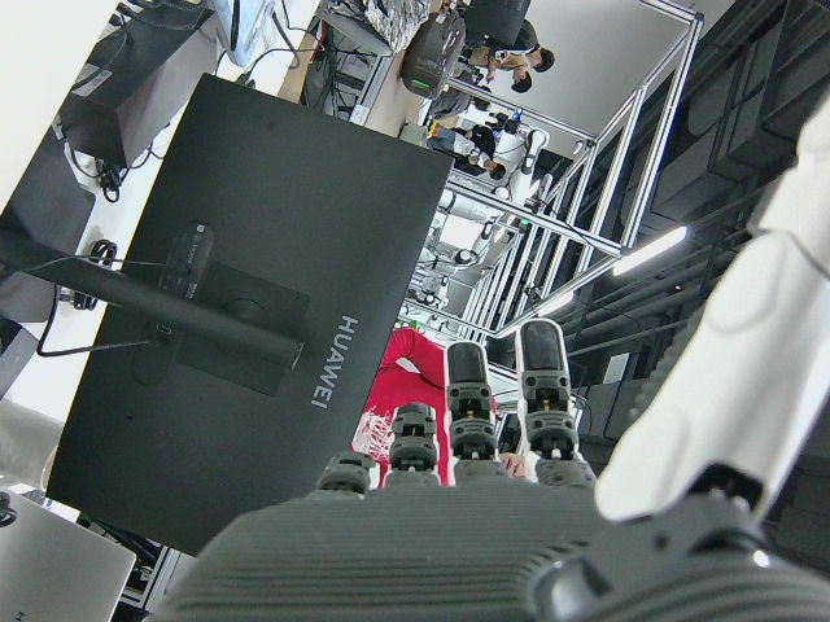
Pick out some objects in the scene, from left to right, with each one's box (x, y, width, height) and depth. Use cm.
silver laptop: [0, 492, 135, 130]; 74.9 cm
black box: [0, 319, 38, 79]; 68.6 cm
black box: [0, 128, 95, 195]; 62.4 cm
black Huawei monitor: [48, 75, 402, 478]; 68.3 cm
black box: [60, 8, 157, 159]; 61.3 cm

